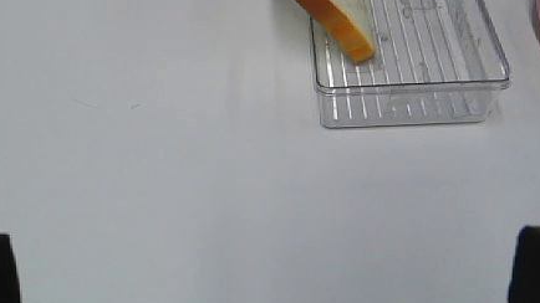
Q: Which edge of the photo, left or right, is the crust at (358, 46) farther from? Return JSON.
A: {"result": "left"}
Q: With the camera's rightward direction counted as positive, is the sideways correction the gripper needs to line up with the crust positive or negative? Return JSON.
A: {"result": "positive"}
